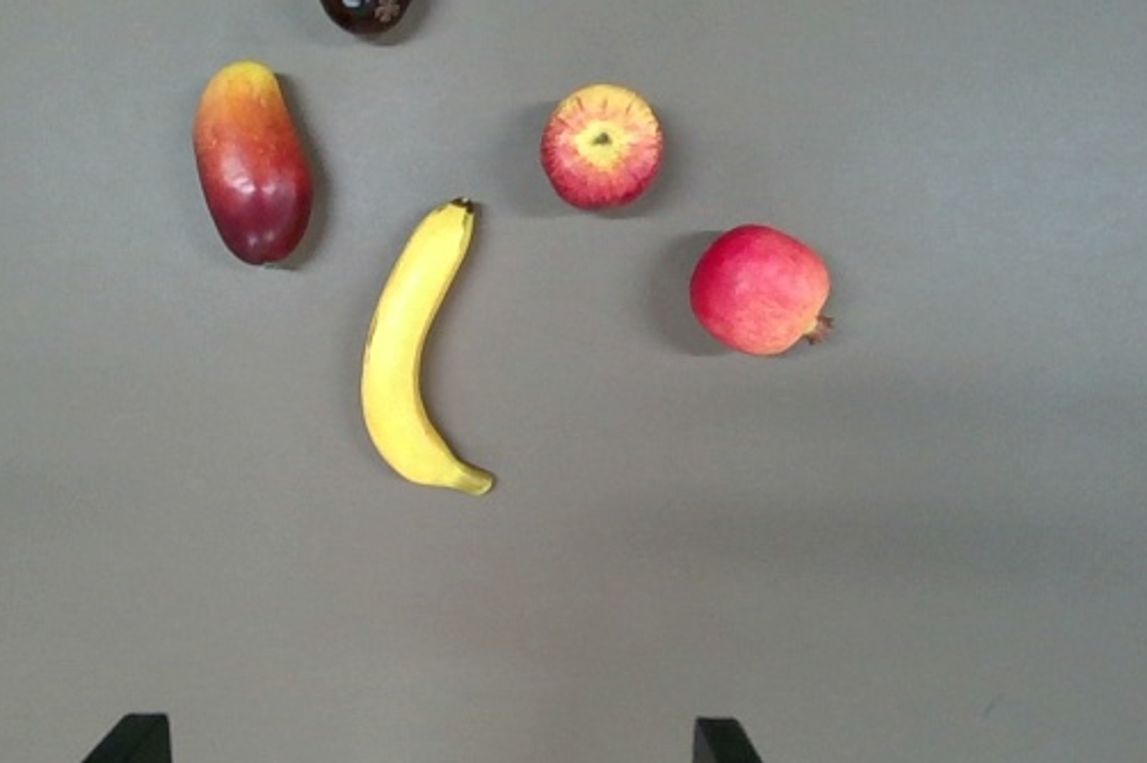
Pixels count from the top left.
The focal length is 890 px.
Input: Width across the apple near (604, 133), please. Tell me briefly.
Output: 0.069 meters, roughly.
Input: Camera-to-apple near (604, 133) range? Answer in a sentence.
Output: It's about 0.505 meters away.
Input: Could you estimate how far the banana is from the camera? Tell me briefly.
Output: Roughly 0.578 meters.
